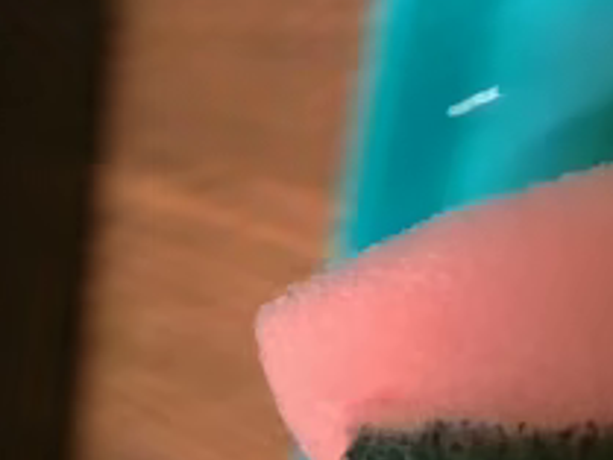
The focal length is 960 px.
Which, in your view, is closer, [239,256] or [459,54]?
[459,54]

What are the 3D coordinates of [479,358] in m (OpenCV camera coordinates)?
(0.013, 0.009, 0.069)

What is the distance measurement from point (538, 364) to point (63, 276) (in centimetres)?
18.0

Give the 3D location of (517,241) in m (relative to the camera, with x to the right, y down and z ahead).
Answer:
(0.017, 0.001, 0.075)

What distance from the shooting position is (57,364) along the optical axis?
241mm

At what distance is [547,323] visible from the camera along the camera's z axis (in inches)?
2.73

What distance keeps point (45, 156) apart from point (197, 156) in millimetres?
40

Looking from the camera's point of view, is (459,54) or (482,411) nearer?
(482,411)

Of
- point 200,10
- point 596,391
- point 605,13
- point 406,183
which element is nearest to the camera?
point 596,391

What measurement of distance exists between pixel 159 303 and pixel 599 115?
0.11 meters

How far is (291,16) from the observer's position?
0.625 ft

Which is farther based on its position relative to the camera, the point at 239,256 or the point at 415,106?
the point at 239,256

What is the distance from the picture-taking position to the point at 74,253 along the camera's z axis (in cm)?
23.1

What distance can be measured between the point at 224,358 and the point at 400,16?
0.09 meters

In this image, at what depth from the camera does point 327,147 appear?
192 millimetres

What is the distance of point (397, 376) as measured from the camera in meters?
0.07

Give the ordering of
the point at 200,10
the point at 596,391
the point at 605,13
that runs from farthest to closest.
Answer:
the point at 200,10, the point at 605,13, the point at 596,391

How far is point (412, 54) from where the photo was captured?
167 mm

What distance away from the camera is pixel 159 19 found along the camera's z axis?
20.8 cm

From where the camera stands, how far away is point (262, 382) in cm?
21.1

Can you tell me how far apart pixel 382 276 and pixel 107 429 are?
0.17 metres

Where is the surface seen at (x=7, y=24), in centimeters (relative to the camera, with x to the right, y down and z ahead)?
(-6.3, -4.5, 22.8)
